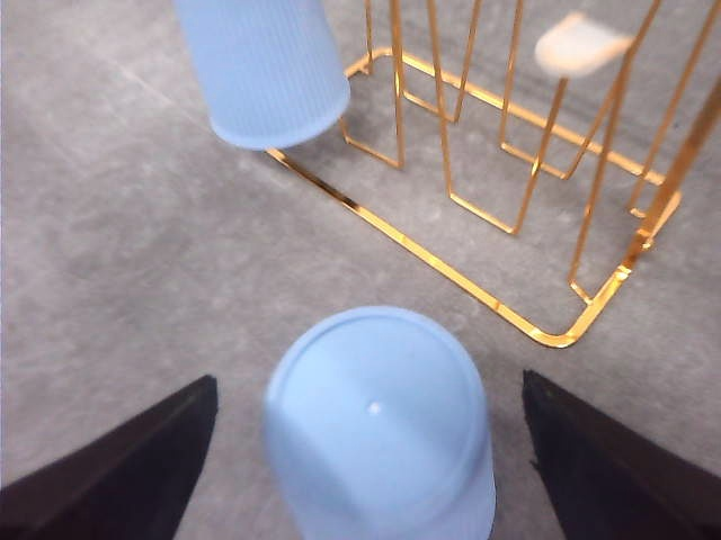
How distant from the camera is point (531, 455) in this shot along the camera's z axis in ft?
0.709

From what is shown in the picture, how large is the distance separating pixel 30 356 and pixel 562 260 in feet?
0.920

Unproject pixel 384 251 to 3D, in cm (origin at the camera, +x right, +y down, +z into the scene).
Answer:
(0.8, -1.0, 28.0)

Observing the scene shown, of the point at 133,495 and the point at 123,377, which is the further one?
the point at 123,377

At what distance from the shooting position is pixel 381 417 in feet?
0.404

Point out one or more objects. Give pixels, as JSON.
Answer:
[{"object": "rack", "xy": [530, 169]}]

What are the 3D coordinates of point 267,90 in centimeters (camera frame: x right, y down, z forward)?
(-5.0, -8.7, 24.9)

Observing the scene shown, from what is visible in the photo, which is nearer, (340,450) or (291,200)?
(340,450)

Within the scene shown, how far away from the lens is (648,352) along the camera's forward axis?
23.5 cm

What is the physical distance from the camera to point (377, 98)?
0.349 m

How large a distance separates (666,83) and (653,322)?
0.582ft

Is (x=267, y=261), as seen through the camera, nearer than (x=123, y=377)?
No

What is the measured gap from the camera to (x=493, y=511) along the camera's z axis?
19.9cm

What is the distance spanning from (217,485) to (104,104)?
29.2cm

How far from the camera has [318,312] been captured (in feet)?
0.862

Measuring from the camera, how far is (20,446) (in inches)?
9.43

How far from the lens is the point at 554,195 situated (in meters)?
0.289

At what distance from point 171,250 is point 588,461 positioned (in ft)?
0.843
